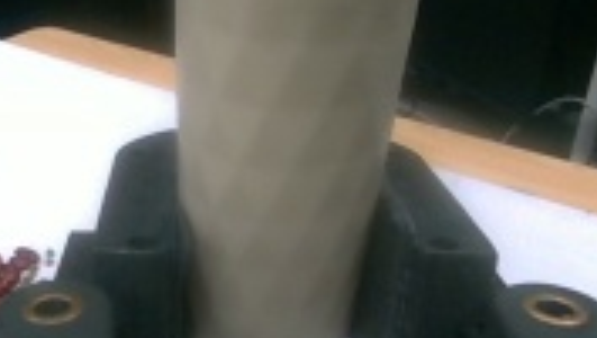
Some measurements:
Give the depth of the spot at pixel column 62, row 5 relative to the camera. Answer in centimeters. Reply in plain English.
From the viewpoint of this photo, the spot at pixel column 62, row 5 is 168.9 centimetres away.

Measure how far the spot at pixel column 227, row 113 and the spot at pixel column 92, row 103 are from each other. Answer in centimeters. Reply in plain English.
The spot at pixel column 227, row 113 and the spot at pixel column 92, row 103 sit about 53.5 centimetres from each other.

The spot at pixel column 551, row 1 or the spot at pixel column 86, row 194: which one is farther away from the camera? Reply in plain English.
Seen from the camera, of the spot at pixel column 551, row 1 and the spot at pixel column 86, row 194 the further one is the spot at pixel column 551, row 1.

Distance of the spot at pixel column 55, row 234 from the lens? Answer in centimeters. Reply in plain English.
The spot at pixel column 55, row 234 has a depth from the camera of 42.4 centimetres.

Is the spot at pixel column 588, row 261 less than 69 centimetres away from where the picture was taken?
Yes.

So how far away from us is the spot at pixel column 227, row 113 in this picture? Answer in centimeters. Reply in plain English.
Seen from the camera, the spot at pixel column 227, row 113 lies at a depth of 7.5 centimetres.

